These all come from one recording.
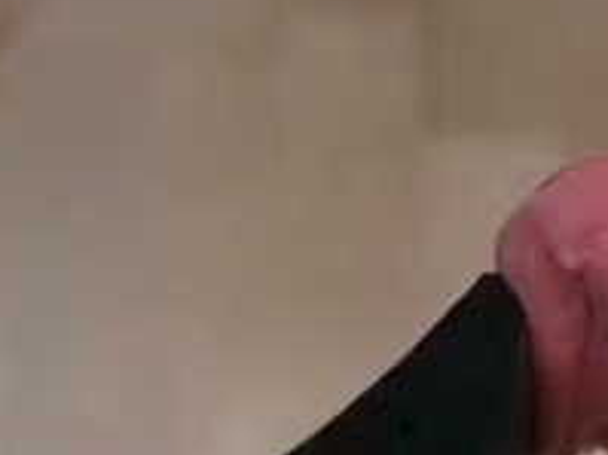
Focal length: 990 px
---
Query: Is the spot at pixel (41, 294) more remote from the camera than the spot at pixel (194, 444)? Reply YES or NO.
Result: YES.
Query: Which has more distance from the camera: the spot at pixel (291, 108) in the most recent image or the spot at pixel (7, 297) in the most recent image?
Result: The spot at pixel (291, 108) in the most recent image.
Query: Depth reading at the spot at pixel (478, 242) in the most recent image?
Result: 11.0 inches.
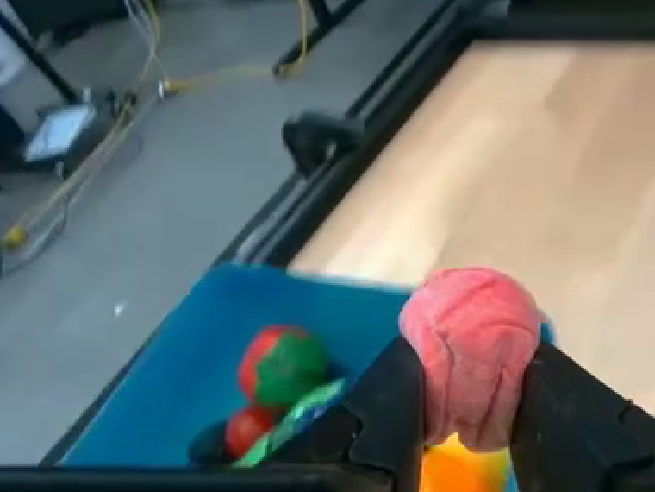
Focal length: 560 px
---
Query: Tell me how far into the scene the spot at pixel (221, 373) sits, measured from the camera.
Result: 11.7 inches.
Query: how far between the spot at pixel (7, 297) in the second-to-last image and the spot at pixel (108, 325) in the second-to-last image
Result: 1.1 inches.
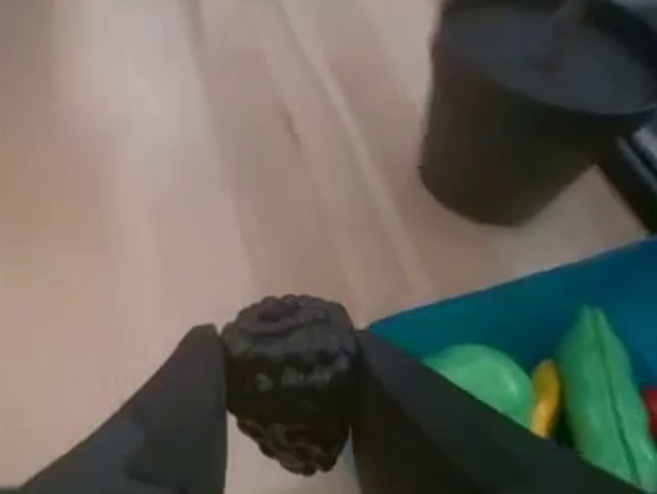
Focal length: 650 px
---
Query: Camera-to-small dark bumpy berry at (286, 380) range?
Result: 4.0 inches.
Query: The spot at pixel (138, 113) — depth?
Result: 15.8 inches.
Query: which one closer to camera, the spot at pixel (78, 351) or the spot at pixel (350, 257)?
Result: The spot at pixel (78, 351).
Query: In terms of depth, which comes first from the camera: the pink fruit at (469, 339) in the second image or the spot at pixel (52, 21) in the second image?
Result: The pink fruit at (469, 339) in the second image.
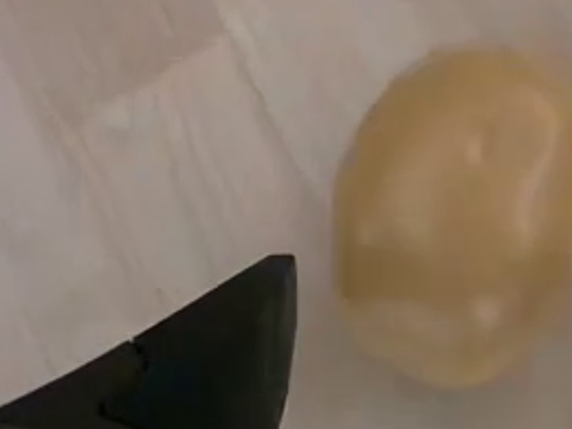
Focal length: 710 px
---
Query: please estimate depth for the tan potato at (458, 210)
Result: 4.1 inches.
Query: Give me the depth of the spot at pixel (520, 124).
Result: 4.1 inches.
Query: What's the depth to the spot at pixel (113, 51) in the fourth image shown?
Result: 6.4 inches.
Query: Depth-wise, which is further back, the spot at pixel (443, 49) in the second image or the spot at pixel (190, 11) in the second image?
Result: The spot at pixel (190, 11) in the second image.
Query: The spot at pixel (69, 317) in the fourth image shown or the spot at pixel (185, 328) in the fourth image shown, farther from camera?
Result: The spot at pixel (69, 317) in the fourth image shown.
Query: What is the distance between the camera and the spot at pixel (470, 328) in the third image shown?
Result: 11.5 inches.
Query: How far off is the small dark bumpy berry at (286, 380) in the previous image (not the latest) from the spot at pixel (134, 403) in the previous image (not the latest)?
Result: 1.3 inches.
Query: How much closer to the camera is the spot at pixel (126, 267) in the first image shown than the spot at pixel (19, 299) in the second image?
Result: 77.1 inches.
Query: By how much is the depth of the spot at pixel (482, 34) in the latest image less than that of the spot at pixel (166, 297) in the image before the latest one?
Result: 7.1 inches.
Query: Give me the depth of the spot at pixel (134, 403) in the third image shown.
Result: 3.0 inches.
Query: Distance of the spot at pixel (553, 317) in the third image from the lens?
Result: 12.7 inches.
